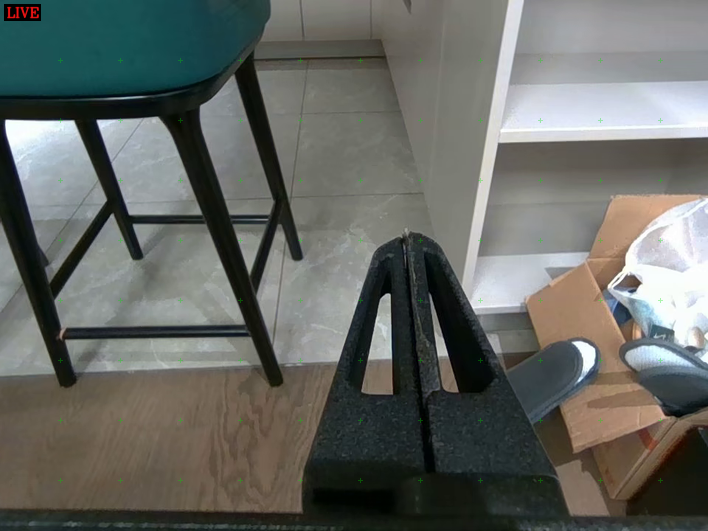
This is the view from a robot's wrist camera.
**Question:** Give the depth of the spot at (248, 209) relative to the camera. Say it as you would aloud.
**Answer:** Fifty-three inches

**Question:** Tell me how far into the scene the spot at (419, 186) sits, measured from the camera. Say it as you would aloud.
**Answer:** Fifty-five inches

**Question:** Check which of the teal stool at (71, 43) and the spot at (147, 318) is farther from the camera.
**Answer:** The spot at (147, 318)

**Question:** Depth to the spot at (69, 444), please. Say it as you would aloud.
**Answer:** Thirty-two inches

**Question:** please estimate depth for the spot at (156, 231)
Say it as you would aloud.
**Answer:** Fifty inches

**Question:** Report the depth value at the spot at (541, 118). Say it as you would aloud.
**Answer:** Twenty-six inches

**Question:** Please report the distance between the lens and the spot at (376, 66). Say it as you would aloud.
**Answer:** Eighty-six inches

